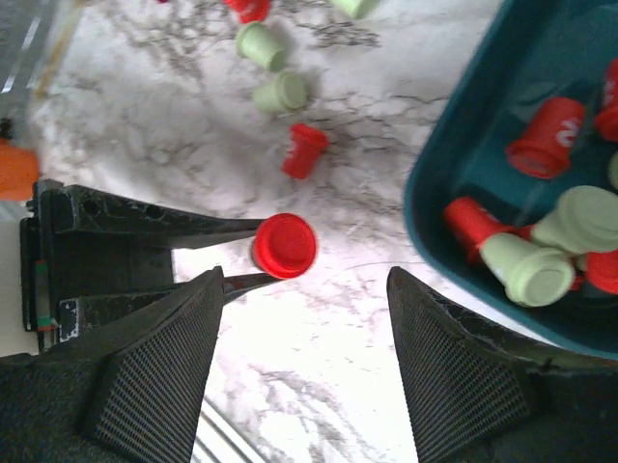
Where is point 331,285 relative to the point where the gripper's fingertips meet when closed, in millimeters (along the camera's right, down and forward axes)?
(24, 27, 184)

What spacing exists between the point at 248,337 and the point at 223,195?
0.15 metres

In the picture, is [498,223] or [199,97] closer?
[498,223]

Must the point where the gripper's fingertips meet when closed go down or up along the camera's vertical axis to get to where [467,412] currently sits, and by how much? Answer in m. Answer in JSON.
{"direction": "down", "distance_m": 0.017}

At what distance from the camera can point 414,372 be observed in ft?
0.36

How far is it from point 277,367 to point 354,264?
0.414 feet

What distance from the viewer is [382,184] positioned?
1.028 ft

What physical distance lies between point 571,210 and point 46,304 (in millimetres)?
251

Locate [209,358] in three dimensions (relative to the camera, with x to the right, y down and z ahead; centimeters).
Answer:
(-3.4, 4.2, 12.6)

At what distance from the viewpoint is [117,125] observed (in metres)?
0.49

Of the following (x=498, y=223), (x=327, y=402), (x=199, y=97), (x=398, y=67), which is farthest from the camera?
(x=199, y=97)

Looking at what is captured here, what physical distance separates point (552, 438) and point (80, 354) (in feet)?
0.26

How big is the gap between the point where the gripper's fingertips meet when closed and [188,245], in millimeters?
107

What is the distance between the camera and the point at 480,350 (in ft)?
0.24

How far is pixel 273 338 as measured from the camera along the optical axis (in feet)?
1.18

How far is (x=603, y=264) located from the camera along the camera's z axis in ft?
0.66

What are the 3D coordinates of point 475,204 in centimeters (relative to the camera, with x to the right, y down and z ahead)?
(11.2, -2.0, 25.7)

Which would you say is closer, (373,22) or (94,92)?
(373,22)

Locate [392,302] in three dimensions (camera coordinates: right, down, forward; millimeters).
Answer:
(30, 25, 139)

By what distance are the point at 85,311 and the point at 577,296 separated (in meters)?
0.28

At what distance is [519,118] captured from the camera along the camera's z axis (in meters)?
0.26

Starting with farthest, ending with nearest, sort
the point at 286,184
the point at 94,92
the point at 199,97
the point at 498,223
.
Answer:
the point at 94,92 → the point at 199,97 → the point at 286,184 → the point at 498,223

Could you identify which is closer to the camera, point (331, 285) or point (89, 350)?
point (89, 350)

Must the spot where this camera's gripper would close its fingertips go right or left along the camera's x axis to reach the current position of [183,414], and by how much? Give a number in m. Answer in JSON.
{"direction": "left", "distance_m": 0.029}

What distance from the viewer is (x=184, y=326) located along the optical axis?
0.10 metres

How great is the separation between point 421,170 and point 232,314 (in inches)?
9.64

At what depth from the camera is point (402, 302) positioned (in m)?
0.12
